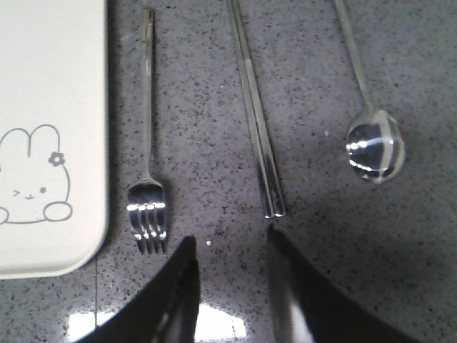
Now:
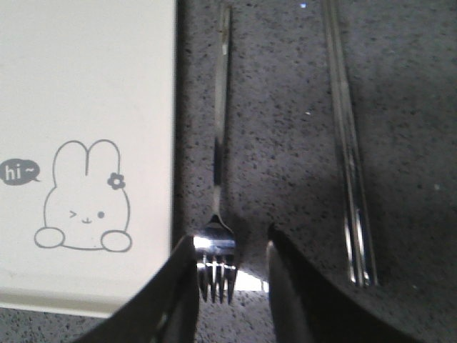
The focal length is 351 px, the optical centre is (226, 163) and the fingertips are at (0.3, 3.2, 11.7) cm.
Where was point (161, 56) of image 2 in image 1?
[95, 52]
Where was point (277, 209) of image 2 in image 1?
[201, 167]
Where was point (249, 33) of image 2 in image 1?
[170, 28]
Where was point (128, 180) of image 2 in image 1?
[67, 157]
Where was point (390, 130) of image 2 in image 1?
[287, 94]
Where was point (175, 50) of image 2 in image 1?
[106, 47]
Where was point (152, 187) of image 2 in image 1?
[90, 160]
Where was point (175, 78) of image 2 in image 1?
[107, 70]
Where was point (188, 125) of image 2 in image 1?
[121, 105]
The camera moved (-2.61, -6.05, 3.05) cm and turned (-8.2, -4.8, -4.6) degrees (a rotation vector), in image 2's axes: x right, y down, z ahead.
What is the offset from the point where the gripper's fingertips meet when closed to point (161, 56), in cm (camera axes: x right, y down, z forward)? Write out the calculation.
Match in image 1: (95, 52)
Lens distortion: small
Without the rotation = (95, 52) rotated by (8.2, 4.8, 4.6) degrees = (132, -12)
Disparity in y = -12 - 56 = -68 px
Pixels from centre = -12 - 163 = -175 px
Depth = (focal length * move down - pixels from centre * move ahead) / disparity = (351 * (-6.05) - (-175) * 3.05) / (-68) = (-2123.55 - (-533.75)) / (-68) = -1589.8 / (-68) = 23.4 cm
Right of the camera = (x - centre x) * depth / focal length = (161 - 226) * 23.4 / 351 = -4.3 cm
Down from the camera = (y - centre y) * depth / focal length = (56 - 163) * 23.4 / 351 = -7.1 cm
Offset = (right, down, depth) - fingertips = (-4.3, -7.1, 23.4) - (0.3, 3.2, 11.7) = (-4.6, -10.3, 11.7) cm
Is that point where the fingertips would close? no
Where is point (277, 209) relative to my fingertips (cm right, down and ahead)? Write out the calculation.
Match in image 1: (201, 167)
Lens distortion: small
Without the rotation = (201, 167) rotated by (8.2, 4.8, 4.6) degrees = (232, 116)
Disparity in y = 116 - 209 = -93 px
Pixels from centre = 116 - 163 = -47 px
Depth = (focal length * move down - pixels from centre * move ahead) / disparity = (351 * (-6.05) - (-47) * 3.05) / (-93) = (-2123.55 - (-143.35)) / (-93) = -1980.2 / (-93) = 21.3 cm
Right of the camera = (x - centre x) * depth / focal length = (277 - 226) * 21.3 / 351 = 3.1 cm
Down from the camera = (y - centre y) * depth / focal length = (209 - 163) * 21.3 / 351 = 2.8 cm
Offset = (right, down, depth) - fingertips = (3.1, 2.8, 21.3) - (0.3, 3.2, 11.7) = (2.8, -0.4, 9.6) cm
Is that point where the fingertips would close? no
